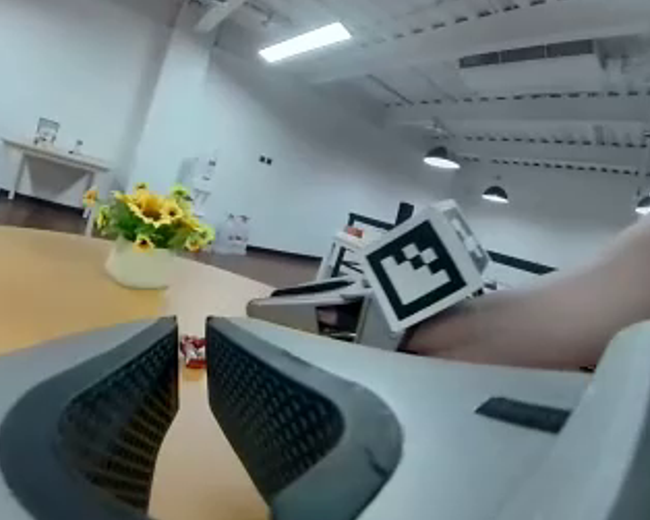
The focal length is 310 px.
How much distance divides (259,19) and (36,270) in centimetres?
377.8

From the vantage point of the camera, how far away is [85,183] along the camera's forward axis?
2.680 m

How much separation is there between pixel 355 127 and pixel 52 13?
462.5cm

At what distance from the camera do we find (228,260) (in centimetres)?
361.8

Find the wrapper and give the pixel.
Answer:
(191, 349)

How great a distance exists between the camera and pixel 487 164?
5.457m

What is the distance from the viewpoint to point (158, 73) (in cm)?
274.9

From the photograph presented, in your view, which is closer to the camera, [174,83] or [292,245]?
[174,83]

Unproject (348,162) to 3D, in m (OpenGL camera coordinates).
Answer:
(0.437, 1.531, -5.138)

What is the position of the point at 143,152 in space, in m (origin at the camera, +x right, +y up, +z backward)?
(-1.892, 1.095, -2.836)

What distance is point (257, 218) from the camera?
432.7cm

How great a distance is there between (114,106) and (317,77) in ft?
8.858

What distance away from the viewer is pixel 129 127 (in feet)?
9.099

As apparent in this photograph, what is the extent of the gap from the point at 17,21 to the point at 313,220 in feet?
15.737

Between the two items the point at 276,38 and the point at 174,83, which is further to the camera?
the point at 276,38

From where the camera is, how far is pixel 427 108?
4.644 m

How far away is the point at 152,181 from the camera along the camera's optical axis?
9.934 ft
